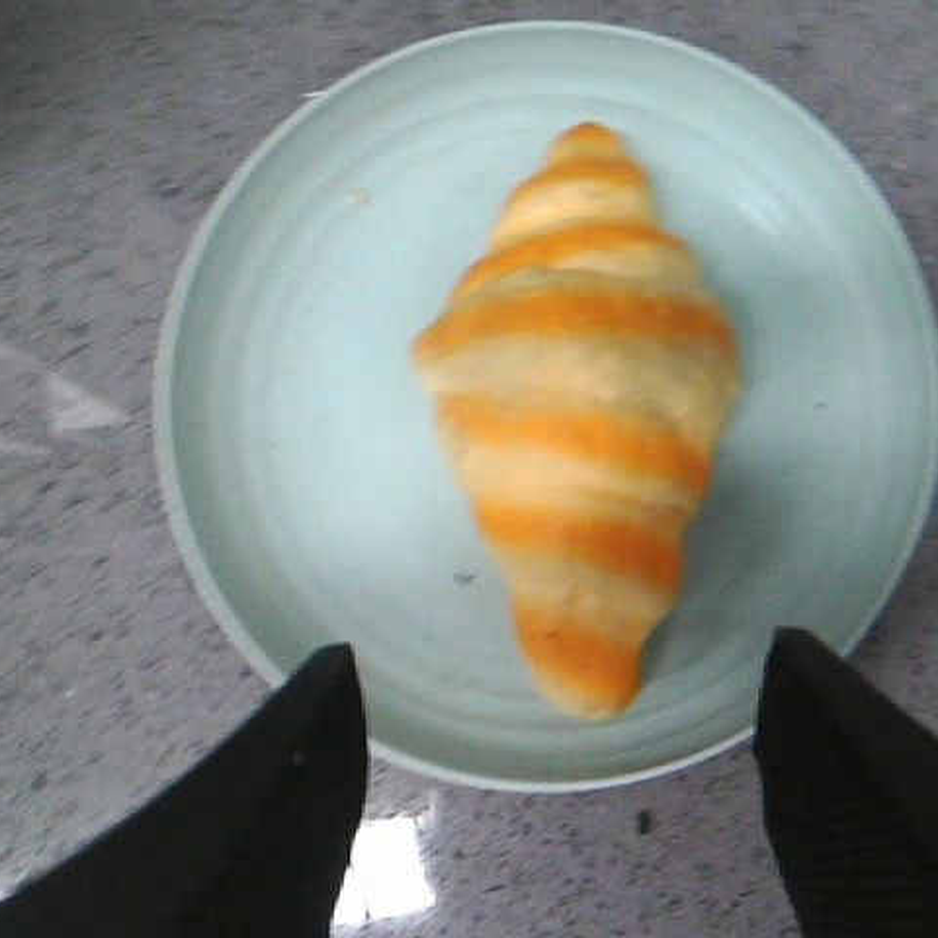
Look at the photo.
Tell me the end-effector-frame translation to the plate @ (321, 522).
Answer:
left: 66 mm / down: 39 mm / forward: 138 mm
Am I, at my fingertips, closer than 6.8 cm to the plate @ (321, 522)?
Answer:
no
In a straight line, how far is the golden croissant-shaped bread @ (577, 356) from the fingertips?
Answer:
122 mm
